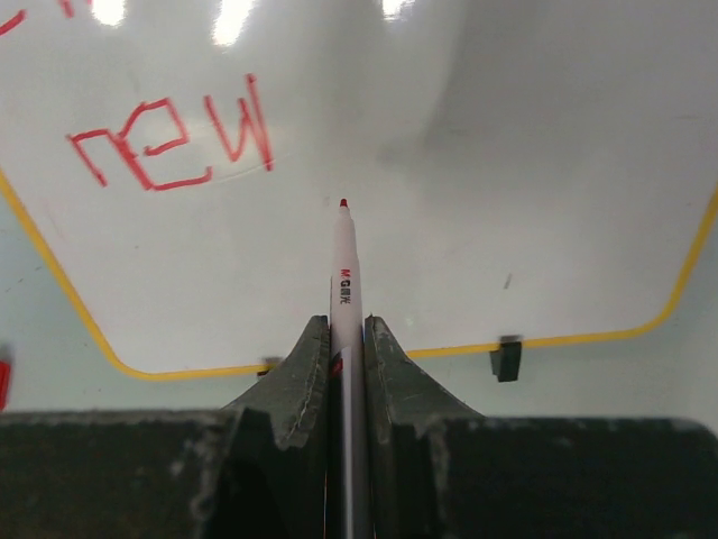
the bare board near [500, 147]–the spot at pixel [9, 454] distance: 22.0 cm.
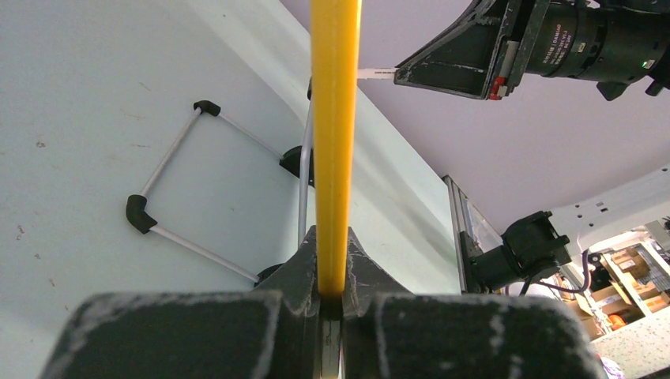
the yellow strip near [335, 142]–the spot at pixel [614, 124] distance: 86.7 cm.
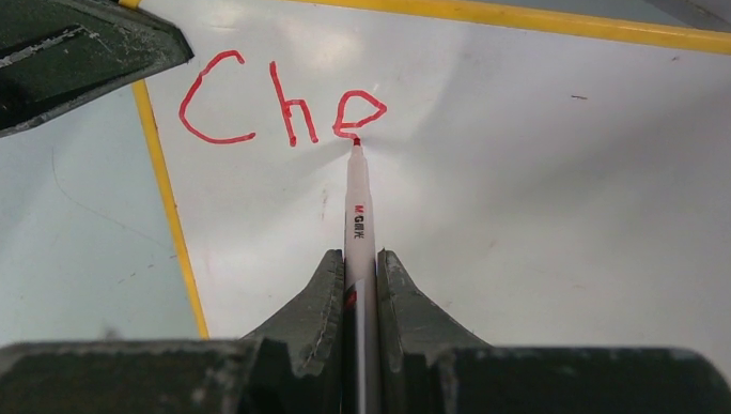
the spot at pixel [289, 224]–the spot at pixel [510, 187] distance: 10.9 cm.
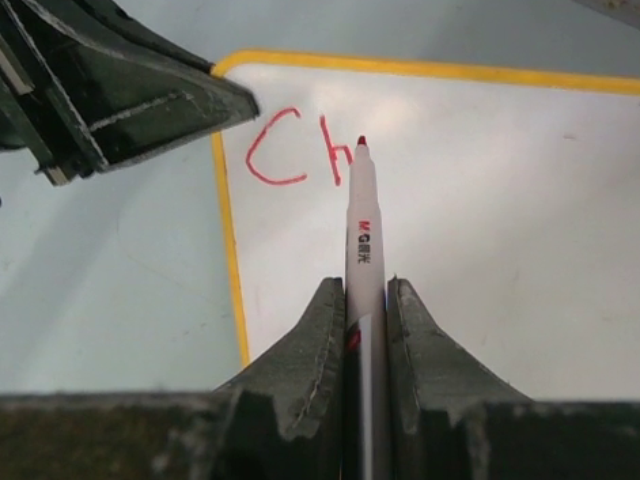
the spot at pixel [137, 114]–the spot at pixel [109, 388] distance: 27.3 cm.
